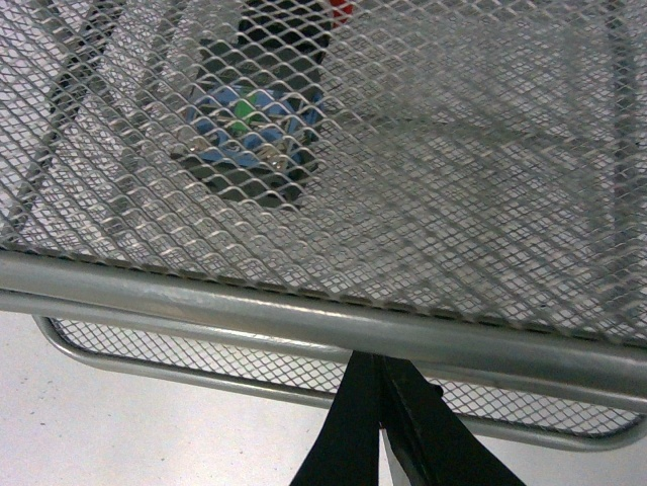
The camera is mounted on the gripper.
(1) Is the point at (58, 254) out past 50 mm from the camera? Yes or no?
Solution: Yes
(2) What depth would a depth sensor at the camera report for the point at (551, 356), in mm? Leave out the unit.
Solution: 81
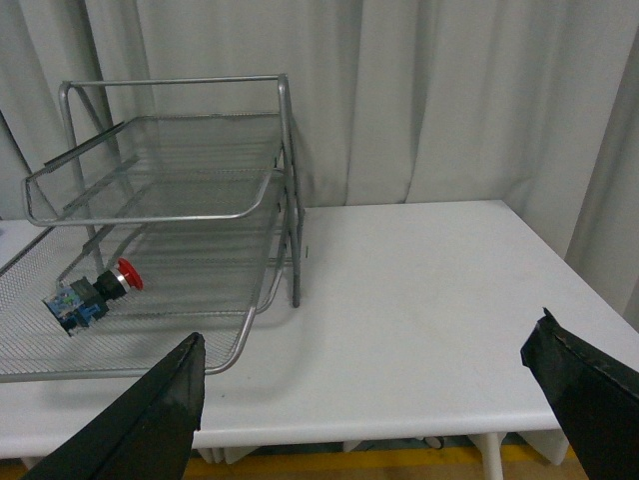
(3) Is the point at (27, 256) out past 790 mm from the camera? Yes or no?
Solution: No
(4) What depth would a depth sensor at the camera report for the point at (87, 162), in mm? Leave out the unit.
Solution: 541
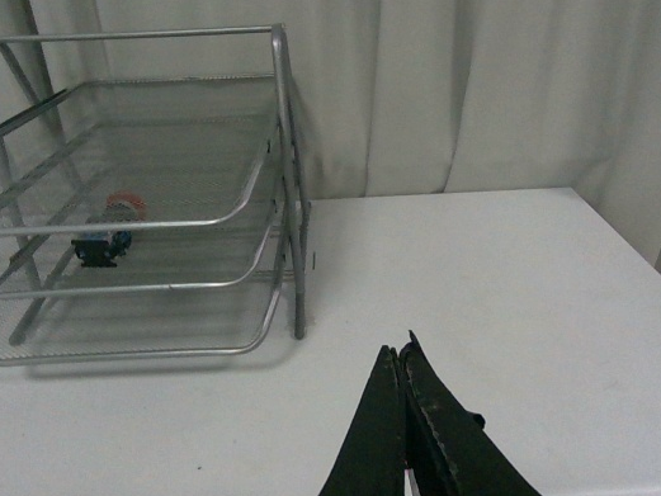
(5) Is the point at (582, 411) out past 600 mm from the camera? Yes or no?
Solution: No
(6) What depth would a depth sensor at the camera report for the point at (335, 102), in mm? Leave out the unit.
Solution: 651
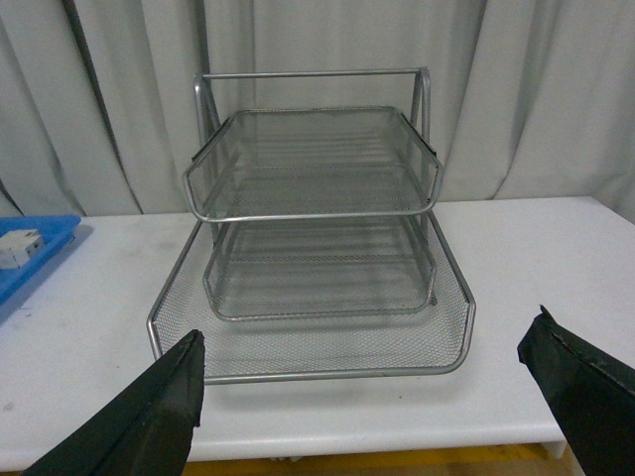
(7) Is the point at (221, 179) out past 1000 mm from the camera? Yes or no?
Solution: No
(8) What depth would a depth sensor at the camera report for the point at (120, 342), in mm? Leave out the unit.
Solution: 475
